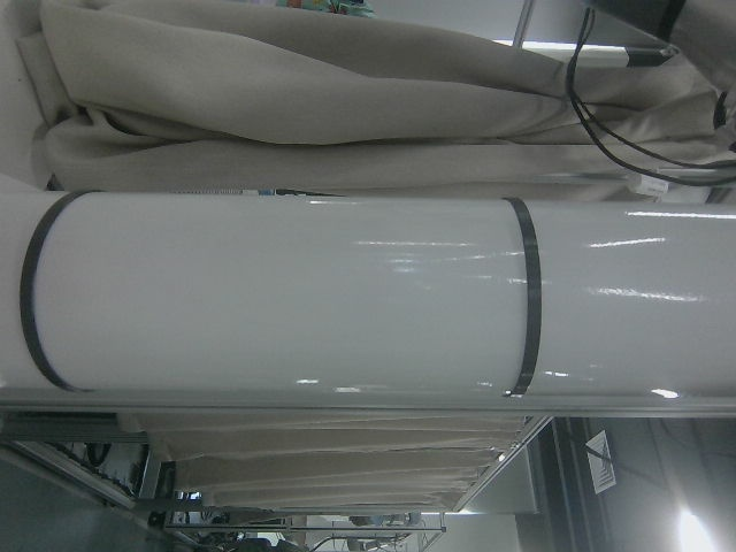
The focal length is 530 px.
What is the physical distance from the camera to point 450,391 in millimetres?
303

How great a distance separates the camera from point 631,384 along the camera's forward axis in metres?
0.30

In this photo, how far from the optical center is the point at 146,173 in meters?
0.61

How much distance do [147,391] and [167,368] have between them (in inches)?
1.31

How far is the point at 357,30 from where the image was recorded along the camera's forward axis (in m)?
0.65

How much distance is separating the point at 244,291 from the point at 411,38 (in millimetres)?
500

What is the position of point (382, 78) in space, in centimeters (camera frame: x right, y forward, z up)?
(1.4, 63.2, 23.2)

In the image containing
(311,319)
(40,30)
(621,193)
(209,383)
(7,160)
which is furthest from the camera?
(621,193)

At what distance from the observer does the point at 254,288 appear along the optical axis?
0.27 meters

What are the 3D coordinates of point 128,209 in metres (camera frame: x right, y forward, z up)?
(-0.135, 0.295, 0.035)

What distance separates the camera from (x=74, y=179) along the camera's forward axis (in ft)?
1.98

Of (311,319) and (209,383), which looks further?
(209,383)

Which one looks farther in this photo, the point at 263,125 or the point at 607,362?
the point at 263,125

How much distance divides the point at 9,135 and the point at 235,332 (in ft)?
1.44

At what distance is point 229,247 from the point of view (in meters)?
0.28

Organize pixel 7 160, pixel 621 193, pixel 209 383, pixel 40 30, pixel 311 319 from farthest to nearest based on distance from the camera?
pixel 621 193, pixel 40 30, pixel 7 160, pixel 209 383, pixel 311 319

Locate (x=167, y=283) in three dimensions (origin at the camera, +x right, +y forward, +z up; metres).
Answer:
(-0.104, 0.271, -0.005)

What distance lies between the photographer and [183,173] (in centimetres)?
62.0

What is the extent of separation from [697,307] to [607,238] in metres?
0.06

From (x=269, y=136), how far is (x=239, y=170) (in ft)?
0.18

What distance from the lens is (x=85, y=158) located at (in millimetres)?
601

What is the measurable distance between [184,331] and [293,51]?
18.52 inches

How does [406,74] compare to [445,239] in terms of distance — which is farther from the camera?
[406,74]
